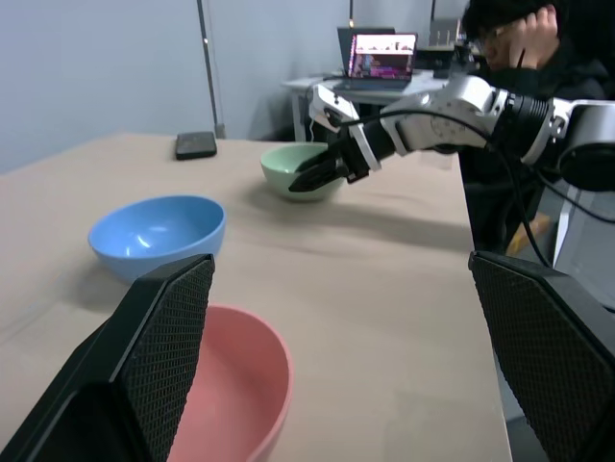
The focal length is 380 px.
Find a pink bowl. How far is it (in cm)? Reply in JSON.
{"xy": [235, 411], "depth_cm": 24.5}
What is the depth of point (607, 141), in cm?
32.2
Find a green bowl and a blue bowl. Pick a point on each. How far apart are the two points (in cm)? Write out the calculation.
Green bowl: at (281, 161), depth ≈ 61.3 cm
Blue bowl: at (152, 233), depth ≈ 41.6 cm
Gap in the image plane ≈ 17.3 cm
Depth gap = 61.3 − 41.6 = 19.7 cm
Straight-line distance = √(gap in the image plane² + depth gap²) = √(17.3² + 19.7²) = 26.2 cm
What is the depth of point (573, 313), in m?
0.065
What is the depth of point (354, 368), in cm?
28.1
